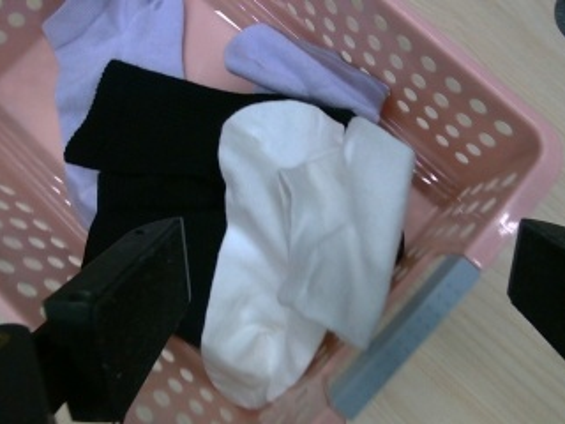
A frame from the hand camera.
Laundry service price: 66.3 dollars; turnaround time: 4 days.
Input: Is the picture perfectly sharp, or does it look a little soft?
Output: It looks a little soft, without much fine detail.
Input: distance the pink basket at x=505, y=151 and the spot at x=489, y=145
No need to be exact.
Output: 9 millimeters
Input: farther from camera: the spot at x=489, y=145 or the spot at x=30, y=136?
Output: the spot at x=30, y=136
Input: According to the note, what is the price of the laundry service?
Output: The laundry service costs 66.3 dollars.
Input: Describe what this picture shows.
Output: Black, white and lavender socks or similar folded fabric items lie in a pink plastic basket with holes in its sides, with dark gripper parts at the edges of the view.
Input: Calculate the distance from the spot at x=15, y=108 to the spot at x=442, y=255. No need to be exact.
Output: 276 millimeters
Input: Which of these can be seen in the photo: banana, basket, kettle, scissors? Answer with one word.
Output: Basket
